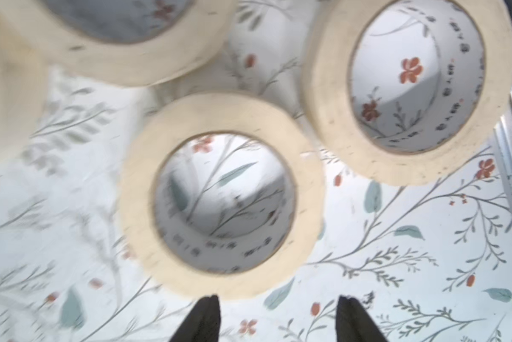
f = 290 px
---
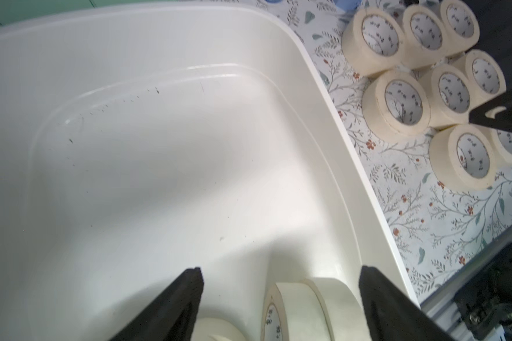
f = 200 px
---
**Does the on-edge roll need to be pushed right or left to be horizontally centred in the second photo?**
left

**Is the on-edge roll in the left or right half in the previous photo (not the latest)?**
left

